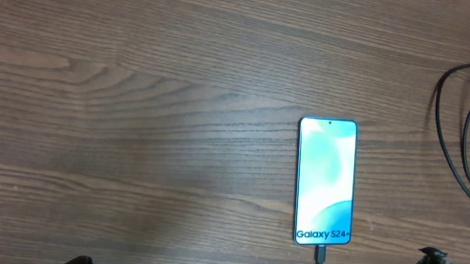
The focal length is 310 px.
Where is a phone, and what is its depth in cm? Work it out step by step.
Position in the image: (328, 135)
Endpoints: (322, 244), (328, 119)
Apparent size = √((328 − 322)² + (244 − 119)²) = 125 px
True size ≈ 15.5 cm
Depth = focal length × true size / apparent size = 310 × 15.5 / 125 = 38.4 cm
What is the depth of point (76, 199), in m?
0.341
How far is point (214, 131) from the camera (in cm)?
36.5
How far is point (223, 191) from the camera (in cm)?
37.0
